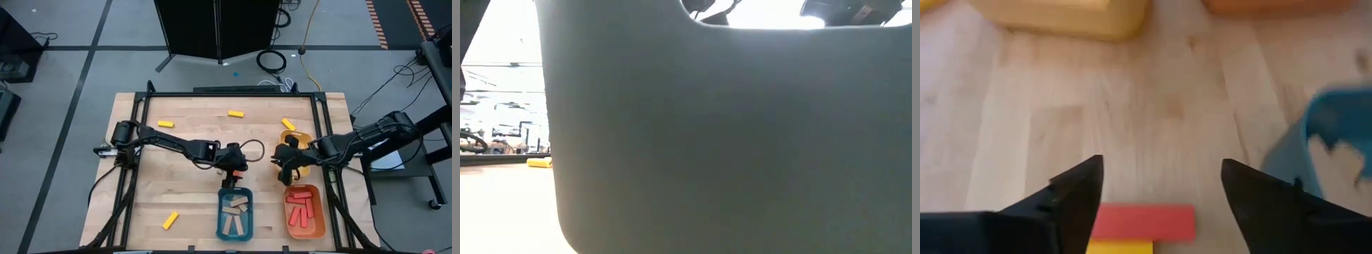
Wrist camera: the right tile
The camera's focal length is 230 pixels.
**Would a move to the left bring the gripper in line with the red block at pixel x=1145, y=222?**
yes

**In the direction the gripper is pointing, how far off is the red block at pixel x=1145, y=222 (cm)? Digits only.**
3.7

